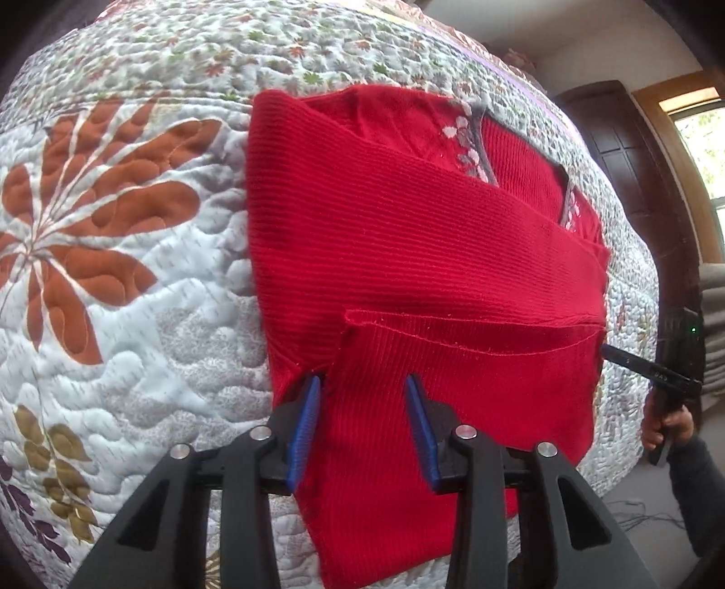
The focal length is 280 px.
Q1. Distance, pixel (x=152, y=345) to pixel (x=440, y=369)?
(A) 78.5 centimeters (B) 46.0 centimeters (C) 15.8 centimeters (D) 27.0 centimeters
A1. C

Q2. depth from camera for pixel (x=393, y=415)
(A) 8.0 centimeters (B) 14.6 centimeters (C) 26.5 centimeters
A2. B

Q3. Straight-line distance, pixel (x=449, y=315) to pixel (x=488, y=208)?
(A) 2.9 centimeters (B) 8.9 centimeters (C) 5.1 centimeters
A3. B

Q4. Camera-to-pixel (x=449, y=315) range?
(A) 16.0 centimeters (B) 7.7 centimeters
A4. A

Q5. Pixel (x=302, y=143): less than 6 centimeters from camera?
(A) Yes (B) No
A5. B

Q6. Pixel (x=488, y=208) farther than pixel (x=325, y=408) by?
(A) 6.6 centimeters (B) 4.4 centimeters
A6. B

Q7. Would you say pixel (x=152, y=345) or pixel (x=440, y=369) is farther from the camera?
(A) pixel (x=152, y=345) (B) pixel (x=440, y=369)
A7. B

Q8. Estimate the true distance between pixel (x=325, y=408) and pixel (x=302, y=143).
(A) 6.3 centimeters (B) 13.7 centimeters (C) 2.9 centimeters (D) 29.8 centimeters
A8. B

